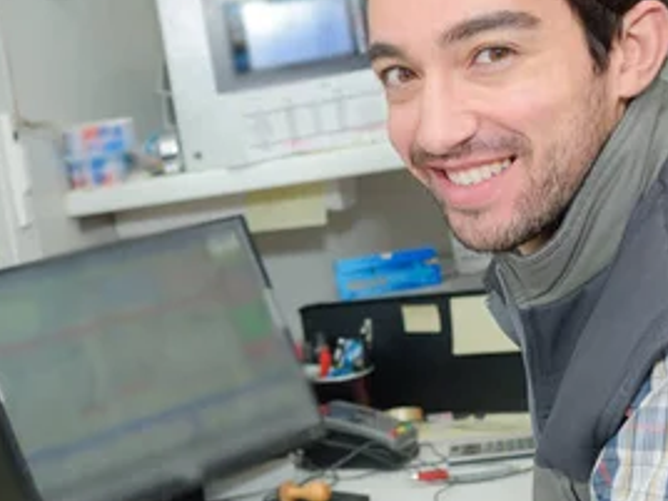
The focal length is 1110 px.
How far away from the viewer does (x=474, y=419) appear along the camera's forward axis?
1.71 metres

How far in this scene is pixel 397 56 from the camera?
95 centimetres

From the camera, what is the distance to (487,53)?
912mm

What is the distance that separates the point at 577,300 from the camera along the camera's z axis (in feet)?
3.05

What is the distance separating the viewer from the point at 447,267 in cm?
200

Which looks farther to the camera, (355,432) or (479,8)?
(355,432)

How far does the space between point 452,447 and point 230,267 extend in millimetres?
403

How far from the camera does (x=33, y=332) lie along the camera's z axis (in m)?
1.30

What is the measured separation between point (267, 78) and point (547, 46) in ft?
2.94

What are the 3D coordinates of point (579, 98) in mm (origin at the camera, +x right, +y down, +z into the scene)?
(196, -122, 916)

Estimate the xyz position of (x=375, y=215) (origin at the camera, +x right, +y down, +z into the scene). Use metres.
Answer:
(0.07, -0.06, 2.06)

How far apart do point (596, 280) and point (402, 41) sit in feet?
0.82

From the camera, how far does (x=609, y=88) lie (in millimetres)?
940

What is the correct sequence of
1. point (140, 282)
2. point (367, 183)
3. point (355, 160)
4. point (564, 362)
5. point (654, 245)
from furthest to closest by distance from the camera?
point (367, 183)
point (355, 160)
point (140, 282)
point (564, 362)
point (654, 245)

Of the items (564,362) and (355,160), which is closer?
(564,362)

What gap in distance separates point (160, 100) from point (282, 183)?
2.02ft

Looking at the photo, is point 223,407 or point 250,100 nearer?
point 223,407

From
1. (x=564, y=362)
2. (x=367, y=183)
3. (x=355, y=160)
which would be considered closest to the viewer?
(x=564, y=362)

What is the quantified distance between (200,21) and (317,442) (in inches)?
27.0

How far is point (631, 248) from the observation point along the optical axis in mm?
826

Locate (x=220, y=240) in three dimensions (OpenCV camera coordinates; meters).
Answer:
(-0.16, -0.01, 1.52)

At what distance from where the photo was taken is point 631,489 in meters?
0.73

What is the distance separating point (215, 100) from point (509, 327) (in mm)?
799
